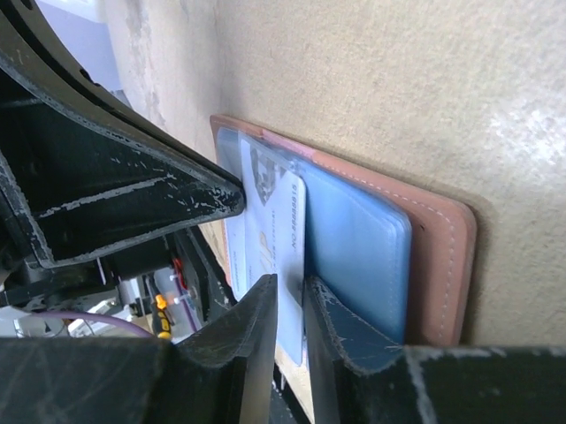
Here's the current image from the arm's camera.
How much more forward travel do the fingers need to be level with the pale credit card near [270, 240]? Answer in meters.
0.020 meters
